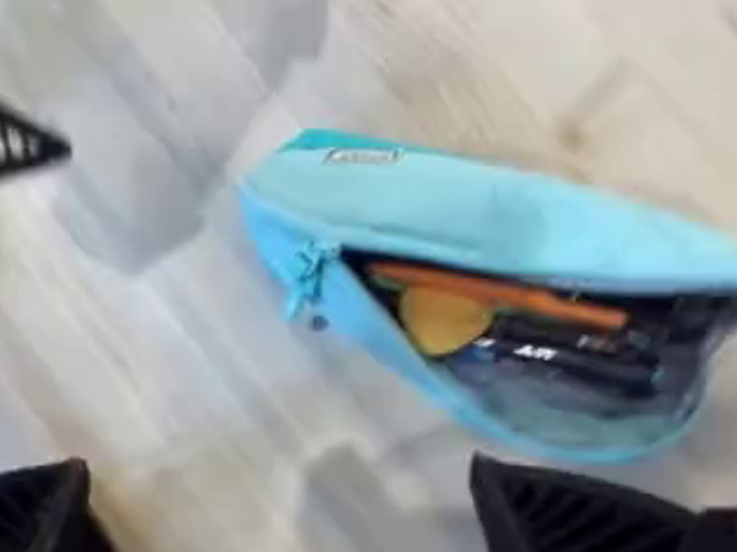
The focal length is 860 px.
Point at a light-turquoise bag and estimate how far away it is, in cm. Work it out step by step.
Position in the image: (354, 197)
Edges: (459, 420), (532, 173)
Size in pixels = √((532 − 459)² + (420 − 173)²) = 258 px
Real size ≈ 11.0 cm
Depth = focal length × real size / size in pixels = 860 × 11.0 / 258 = 36.7 cm
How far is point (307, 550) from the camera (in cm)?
45.9
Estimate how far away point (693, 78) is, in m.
0.39
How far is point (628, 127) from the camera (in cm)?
40.3
